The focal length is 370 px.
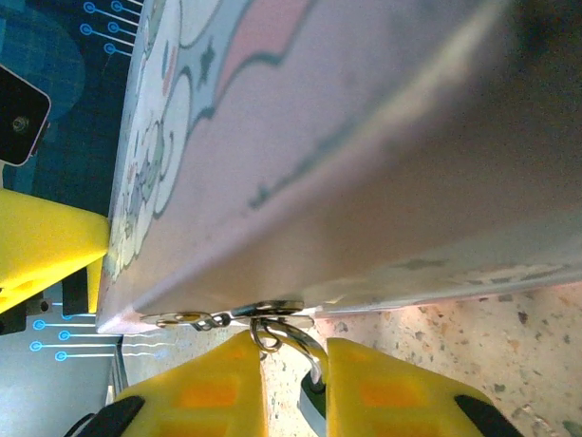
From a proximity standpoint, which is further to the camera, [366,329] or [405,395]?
[366,329]

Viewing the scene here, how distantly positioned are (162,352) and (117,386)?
0.315 m

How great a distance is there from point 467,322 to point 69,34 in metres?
0.739

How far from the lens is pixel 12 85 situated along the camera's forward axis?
0.597ft

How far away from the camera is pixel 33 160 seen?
1.976ft

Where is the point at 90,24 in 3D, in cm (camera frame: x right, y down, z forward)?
(-33.8, -32.8, 62.2)

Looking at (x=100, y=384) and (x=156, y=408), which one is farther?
(x=100, y=384)

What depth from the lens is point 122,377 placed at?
0.550 meters

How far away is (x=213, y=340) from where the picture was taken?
0.786 ft

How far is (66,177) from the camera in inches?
24.68

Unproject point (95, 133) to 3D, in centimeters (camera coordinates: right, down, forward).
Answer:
(-34.0, -14.8, 64.1)

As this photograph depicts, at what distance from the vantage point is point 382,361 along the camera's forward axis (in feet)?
0.248

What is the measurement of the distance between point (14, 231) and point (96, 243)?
2.5 cm

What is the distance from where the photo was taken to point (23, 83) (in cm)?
18.7

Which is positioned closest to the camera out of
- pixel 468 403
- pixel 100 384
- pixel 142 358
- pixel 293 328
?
pixel 468 403

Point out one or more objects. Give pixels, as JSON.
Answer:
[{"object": "padlock", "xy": [313, 401]}, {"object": "small metal fitting", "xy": [262, 313]}]

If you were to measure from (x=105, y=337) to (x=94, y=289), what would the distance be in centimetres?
54.7

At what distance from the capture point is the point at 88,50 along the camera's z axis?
2.048ft
